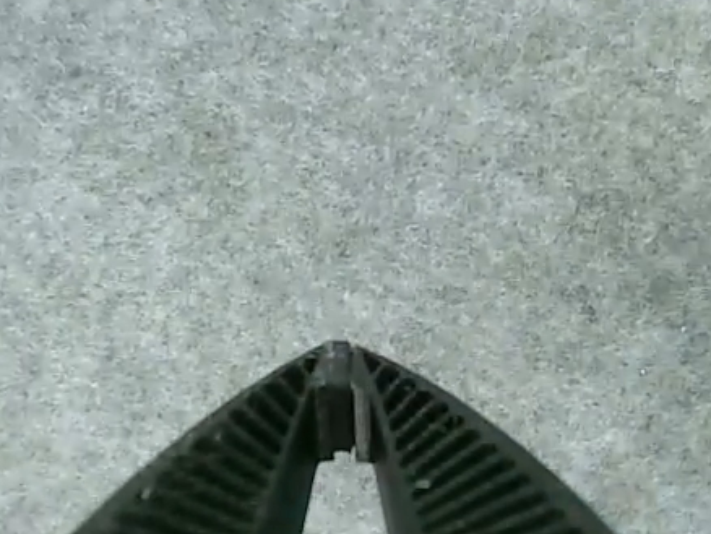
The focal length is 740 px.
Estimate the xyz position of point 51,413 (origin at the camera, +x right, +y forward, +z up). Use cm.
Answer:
(-9.4, 23.6, -4.5)

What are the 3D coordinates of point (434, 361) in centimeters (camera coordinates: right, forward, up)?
(2.3, 21.2, -2.7)

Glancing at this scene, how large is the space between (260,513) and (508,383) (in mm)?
132

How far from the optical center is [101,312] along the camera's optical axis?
229 millimetres

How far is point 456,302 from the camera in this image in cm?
20.9

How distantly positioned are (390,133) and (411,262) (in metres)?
0.037

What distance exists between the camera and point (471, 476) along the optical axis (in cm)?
9.4

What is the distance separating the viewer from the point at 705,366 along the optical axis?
19.9 cm

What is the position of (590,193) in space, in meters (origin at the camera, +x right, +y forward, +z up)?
(0.064, 0.198, 0.020)

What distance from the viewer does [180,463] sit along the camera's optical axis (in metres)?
0.098

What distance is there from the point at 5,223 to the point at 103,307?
0.040 metres

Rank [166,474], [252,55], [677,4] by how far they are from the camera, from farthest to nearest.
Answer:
[252,55], [677,4], [166,474]

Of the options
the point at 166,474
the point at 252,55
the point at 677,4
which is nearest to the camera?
the point at 166,474

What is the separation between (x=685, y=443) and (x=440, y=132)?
4.28 inches

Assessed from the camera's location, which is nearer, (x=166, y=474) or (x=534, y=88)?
(x=166, y=474)

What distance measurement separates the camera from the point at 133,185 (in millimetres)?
221

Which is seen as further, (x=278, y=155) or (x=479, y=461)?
(x=278, y=155)

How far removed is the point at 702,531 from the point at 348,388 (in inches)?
5.53

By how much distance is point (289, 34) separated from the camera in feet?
0.675

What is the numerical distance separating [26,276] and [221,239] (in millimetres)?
63

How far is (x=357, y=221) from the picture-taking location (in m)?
0.210

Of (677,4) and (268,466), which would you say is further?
(677,4)

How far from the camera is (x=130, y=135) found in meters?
0.219
